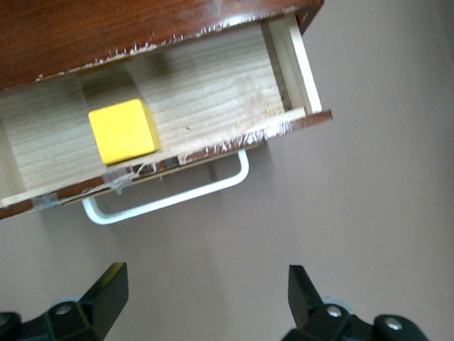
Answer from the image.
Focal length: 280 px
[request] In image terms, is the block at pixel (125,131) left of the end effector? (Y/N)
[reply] Y
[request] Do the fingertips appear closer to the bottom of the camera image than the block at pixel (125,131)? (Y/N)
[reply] Y
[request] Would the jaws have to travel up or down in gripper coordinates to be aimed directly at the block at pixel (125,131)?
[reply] up
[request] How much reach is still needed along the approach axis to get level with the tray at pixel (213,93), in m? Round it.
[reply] around 0.16 meters
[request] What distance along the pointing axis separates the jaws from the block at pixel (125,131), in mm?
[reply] around 101 millimeters
